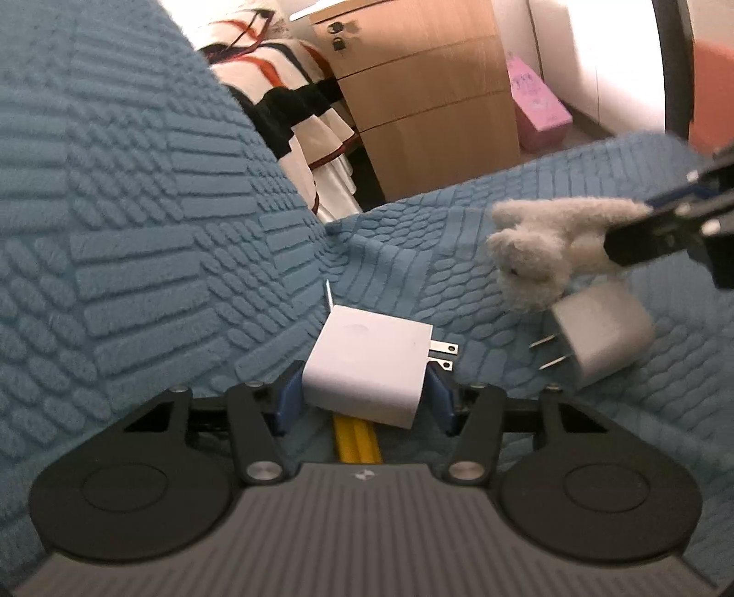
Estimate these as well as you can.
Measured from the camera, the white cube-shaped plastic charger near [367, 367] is 13 cm away.
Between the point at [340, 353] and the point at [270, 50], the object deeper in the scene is the point at [270, 50].
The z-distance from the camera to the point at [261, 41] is 64 cm.
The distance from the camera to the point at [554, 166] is 24 cm.
